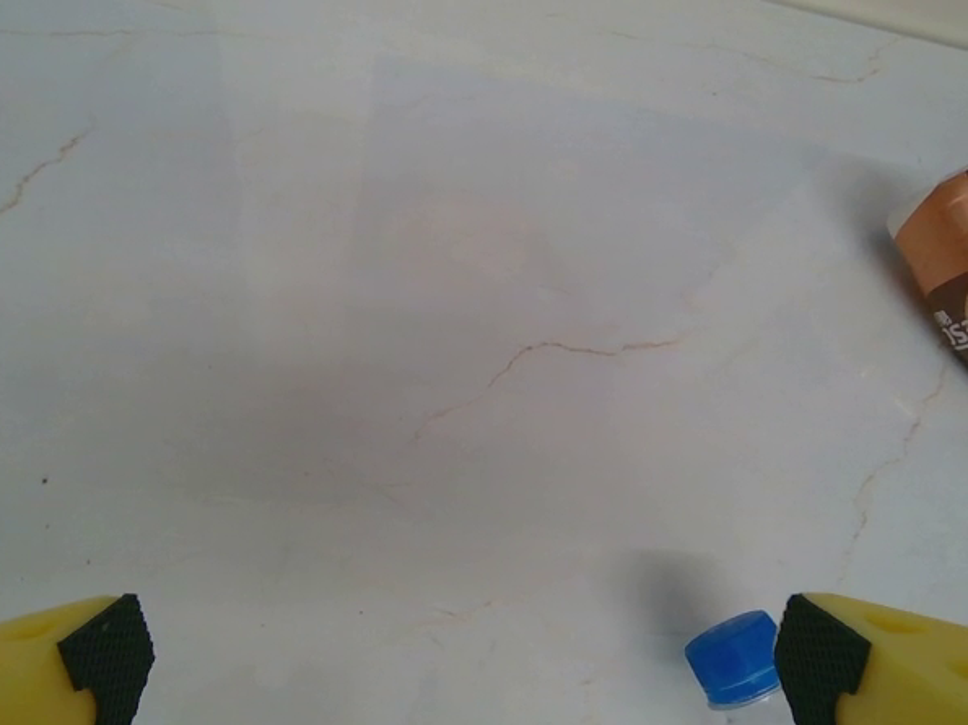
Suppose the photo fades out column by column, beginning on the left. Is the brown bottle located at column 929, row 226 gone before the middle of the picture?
no
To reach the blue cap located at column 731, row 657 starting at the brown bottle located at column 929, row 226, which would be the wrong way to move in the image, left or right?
right
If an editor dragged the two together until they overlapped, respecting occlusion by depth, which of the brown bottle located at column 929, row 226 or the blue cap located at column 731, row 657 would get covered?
the brown bottle
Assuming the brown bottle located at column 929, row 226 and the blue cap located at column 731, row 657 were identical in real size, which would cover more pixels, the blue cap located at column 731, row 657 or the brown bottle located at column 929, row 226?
the blue cap
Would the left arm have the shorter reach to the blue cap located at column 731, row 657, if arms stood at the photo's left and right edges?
no
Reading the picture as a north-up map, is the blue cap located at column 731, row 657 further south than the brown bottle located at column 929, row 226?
yes
